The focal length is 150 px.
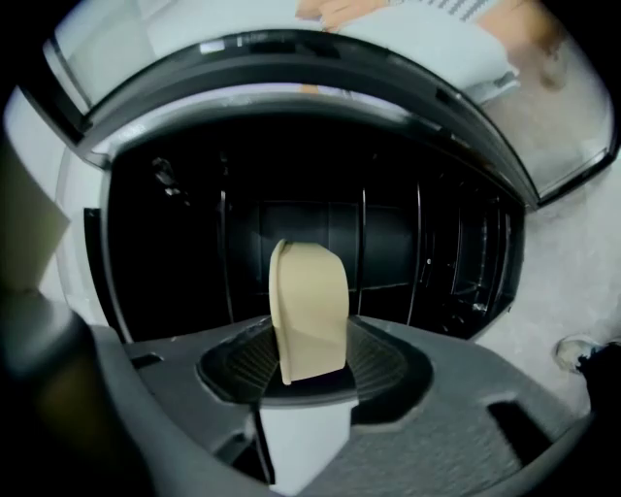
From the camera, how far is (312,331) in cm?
8.8

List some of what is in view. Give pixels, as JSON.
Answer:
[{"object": "beige container", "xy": [308, 301]}, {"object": "fridge", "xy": [418, 244]}]

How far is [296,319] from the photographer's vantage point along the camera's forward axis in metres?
0.09
